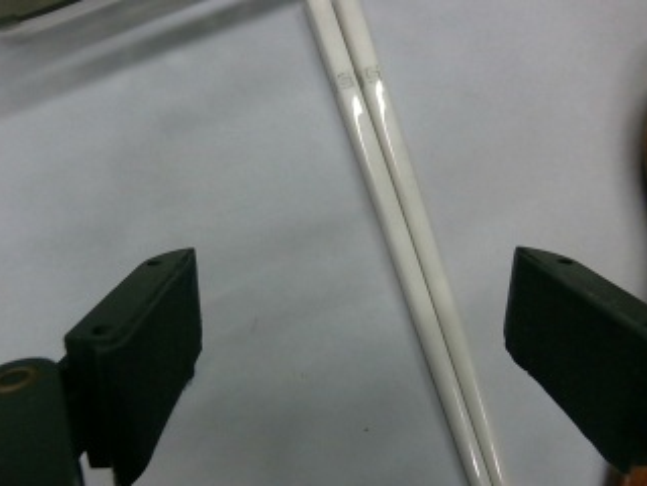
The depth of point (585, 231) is 15 cm.
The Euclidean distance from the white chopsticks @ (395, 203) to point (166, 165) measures 7 cm.
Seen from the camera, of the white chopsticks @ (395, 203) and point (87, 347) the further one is the white chopsticks @ (395, 203).
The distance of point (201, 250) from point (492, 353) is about 10 cm.
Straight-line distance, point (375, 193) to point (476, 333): 5 cm.
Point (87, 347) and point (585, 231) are 15 cm apart.
